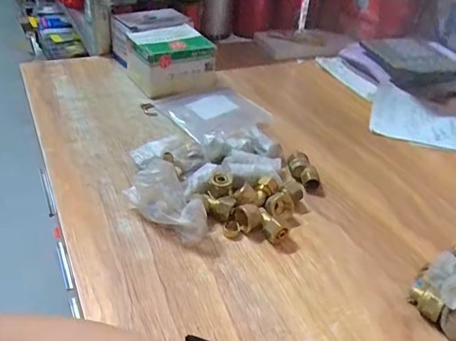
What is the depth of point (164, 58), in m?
0.659
